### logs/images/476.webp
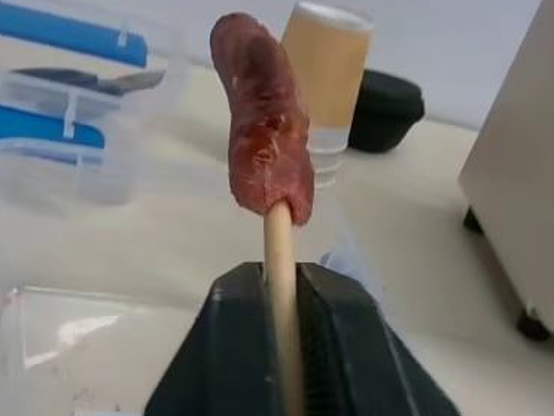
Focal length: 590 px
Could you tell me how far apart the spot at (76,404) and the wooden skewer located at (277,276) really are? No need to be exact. Estimated: 146 millimetres.
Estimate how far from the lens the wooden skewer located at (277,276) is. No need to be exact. The depth is 92 millimetres.
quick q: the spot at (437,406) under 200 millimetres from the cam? Yes
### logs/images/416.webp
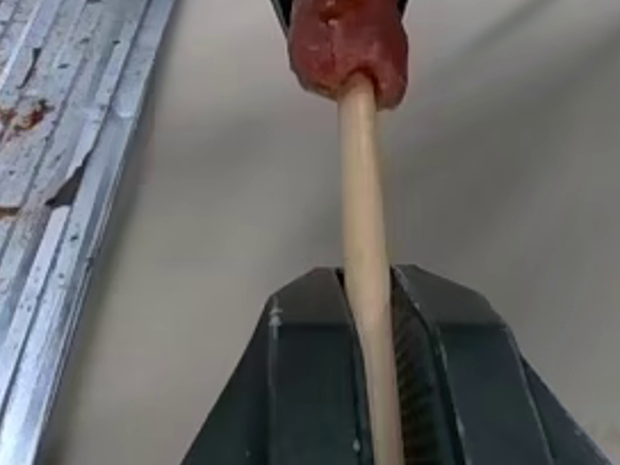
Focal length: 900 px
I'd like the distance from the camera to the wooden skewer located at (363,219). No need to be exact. That's 104 millimetres.
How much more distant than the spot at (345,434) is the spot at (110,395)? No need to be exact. It's 102 millimetres deeper.
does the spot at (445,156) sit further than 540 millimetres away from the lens No
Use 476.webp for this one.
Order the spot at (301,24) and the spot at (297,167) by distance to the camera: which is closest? I'd say the spot at (297,167).
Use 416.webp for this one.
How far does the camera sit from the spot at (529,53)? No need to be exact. 278 millimetres.
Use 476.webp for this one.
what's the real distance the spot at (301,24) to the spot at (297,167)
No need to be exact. 285 millimetres or so.
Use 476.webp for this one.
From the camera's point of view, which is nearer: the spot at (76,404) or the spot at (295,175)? The spot at (295,175), it seems.
